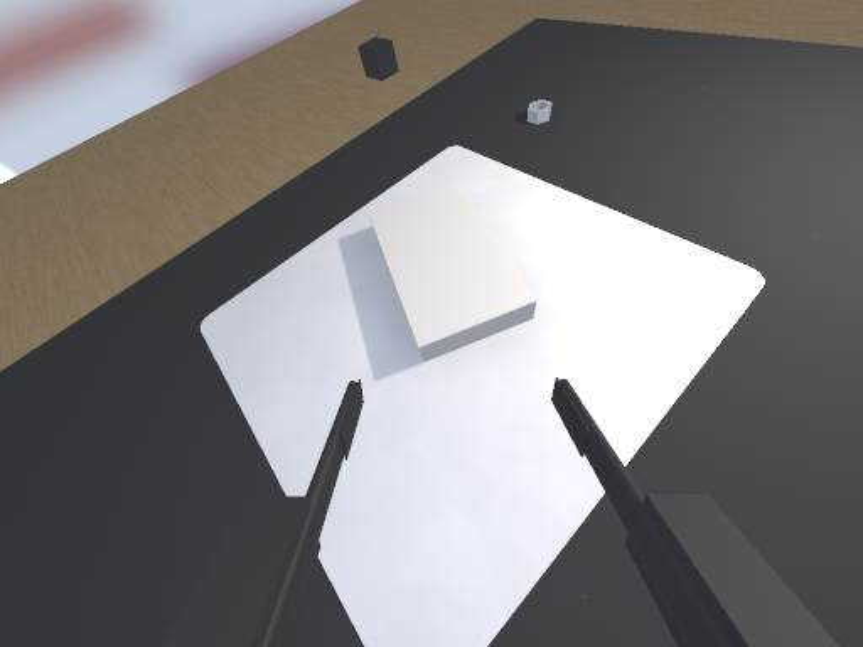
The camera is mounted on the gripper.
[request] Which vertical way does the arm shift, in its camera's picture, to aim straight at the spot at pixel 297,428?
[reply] down
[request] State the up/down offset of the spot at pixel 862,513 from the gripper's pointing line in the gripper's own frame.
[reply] down: 4.5 inches
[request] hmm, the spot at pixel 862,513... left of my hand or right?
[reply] right
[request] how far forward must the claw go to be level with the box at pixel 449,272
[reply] 7.9 inches
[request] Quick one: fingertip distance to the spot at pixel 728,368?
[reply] 10.3 inches
